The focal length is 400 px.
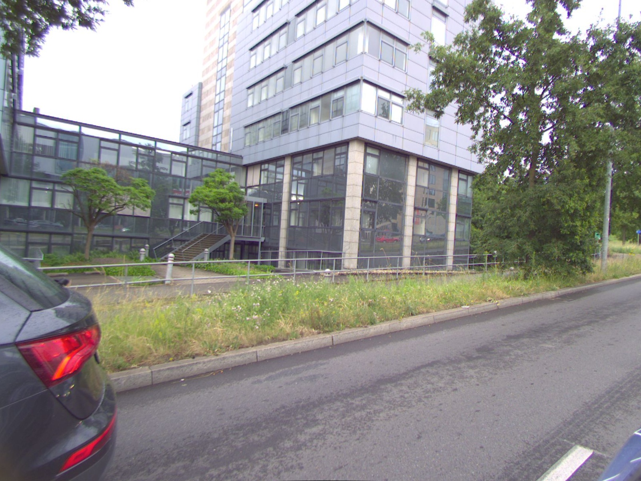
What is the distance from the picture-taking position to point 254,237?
1257 inches

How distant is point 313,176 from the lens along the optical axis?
27522mm

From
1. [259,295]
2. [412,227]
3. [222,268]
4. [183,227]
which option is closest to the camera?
[259,295]

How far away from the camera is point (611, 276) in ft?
46.7

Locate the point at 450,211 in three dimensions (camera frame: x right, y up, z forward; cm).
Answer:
(985, 212, 3004)

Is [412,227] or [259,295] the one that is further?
[412,227]

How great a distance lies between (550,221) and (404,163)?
1535 cm

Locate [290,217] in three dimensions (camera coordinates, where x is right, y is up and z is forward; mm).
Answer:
(-2212, 1639, 29610)

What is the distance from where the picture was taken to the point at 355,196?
944 inches

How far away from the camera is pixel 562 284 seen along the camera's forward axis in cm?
1139

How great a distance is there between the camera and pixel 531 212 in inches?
528

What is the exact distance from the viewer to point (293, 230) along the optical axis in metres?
29.3

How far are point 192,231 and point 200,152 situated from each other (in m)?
6.35

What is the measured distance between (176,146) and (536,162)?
26.8 m

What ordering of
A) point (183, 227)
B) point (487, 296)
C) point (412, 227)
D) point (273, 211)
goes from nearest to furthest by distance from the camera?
point (487, 296) → point (412, 227) → point (183, 227) → point (273, 211)

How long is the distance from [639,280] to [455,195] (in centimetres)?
1630

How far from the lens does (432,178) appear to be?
28702 mm

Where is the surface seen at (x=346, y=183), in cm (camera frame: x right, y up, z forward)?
(161, 343, 2469)

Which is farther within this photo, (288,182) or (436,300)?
(288,182)

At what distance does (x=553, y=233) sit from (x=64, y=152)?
29777 mm

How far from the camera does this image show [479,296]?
8.82 meters

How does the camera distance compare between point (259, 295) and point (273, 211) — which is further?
point (273, 211)

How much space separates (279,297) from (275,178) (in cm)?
2571
